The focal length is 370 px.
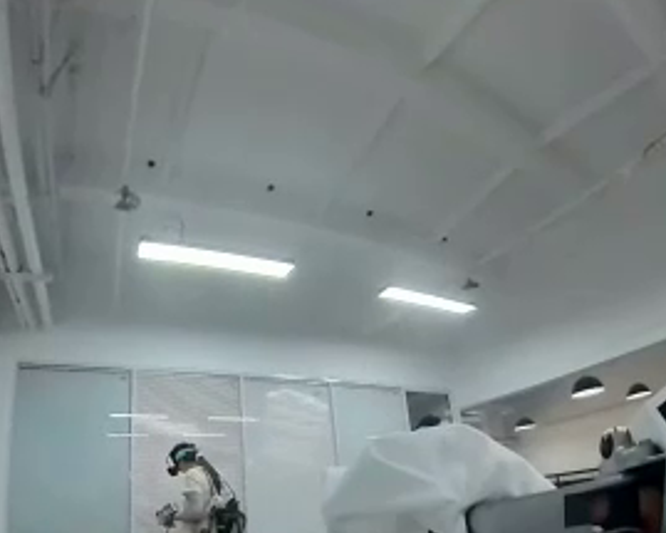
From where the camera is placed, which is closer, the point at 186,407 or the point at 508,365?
the point at 186,407

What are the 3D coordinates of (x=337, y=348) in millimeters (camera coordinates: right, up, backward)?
(82, -971, -4577)

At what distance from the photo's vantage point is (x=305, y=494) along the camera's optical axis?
3338mm

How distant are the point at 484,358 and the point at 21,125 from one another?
6.047m

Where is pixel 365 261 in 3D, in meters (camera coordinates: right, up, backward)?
(0.364, 0.059, -4.524)

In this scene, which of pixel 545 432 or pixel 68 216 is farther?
pixel 545 432

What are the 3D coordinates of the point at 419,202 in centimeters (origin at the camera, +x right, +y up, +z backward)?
(89.4, 67.3, -418.7)

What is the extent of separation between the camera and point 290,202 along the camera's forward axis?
12.531 ft

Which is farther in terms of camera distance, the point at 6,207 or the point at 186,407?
the point at 186,407

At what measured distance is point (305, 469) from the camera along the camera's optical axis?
11.443ft

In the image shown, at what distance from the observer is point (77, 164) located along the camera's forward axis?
2768mm

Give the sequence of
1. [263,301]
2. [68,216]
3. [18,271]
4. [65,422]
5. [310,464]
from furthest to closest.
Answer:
[263,301] > [310,464] > [68,216] > [65,422] > [18,271]

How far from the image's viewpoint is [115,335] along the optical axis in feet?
10.256

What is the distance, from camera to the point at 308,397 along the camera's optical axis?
3.972 m

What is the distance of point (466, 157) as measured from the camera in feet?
12.341

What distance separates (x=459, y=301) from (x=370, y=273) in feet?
3.708

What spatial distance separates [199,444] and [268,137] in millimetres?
2782

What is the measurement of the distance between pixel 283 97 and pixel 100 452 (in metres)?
3.272

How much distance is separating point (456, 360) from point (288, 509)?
3644mm

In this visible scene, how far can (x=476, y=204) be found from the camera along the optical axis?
4260mm

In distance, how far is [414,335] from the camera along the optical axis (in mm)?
5502

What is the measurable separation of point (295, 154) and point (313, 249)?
3.569 ft

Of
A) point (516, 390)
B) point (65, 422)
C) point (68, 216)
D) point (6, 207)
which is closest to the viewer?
point (6, 207)
